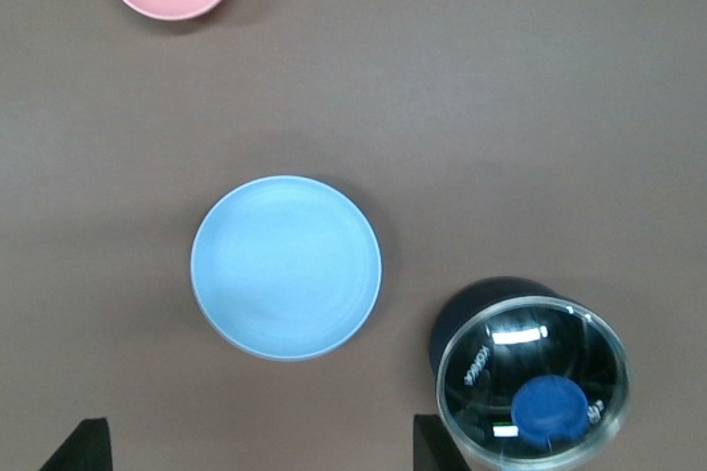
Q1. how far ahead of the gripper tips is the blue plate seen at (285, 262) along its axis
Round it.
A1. Close to 39 cm.

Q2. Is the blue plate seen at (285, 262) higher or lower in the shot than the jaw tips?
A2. In the shot, the blue plate seen at (285, 262) appears higher than the jaw tips.

